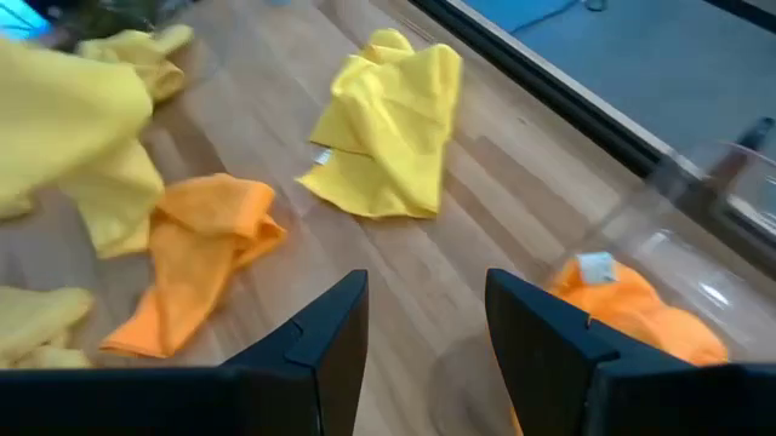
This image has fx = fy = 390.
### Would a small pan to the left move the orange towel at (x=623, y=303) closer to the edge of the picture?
yes

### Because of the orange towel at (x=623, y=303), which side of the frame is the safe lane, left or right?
left

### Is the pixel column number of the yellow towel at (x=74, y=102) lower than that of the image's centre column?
yes

